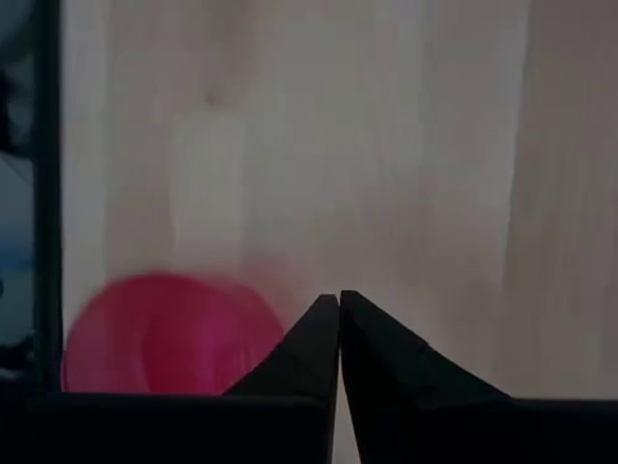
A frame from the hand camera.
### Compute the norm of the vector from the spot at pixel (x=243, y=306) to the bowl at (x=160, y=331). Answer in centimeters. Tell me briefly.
As the crow flies, the spot at pixel (x=243, y=306) to the bowl at (x=160, y=331) is 4.6 cm.

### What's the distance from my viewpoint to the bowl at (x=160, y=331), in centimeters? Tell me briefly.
From the viewpoint of this photo, the bowl at (x=160, y=331) is 21.6 cm away.

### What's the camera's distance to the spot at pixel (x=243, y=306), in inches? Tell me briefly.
The distance from the camera to the spot at pixel (x=243, y=306) is 8.6 in.

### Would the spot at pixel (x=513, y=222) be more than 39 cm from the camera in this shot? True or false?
False

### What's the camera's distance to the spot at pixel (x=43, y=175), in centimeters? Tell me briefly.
The z-distance from the camera to the spot at pixel (x=43, y=175) is 23.9 cm.

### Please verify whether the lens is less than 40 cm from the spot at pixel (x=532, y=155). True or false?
True

